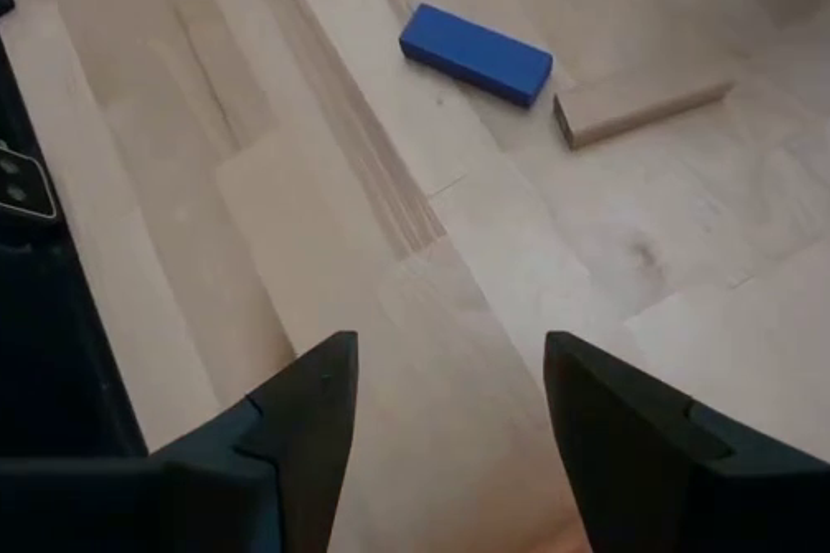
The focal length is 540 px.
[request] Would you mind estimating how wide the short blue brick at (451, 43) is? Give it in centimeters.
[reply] Best guess: 2.7 cm.
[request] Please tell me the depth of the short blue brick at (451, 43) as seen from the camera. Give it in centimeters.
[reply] Close to 26.9 cm.
